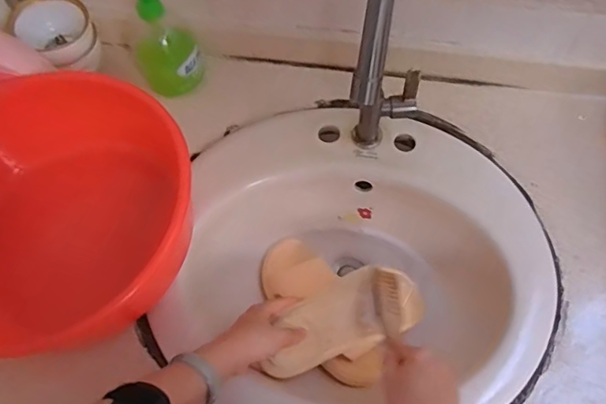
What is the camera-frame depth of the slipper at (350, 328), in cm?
61.8
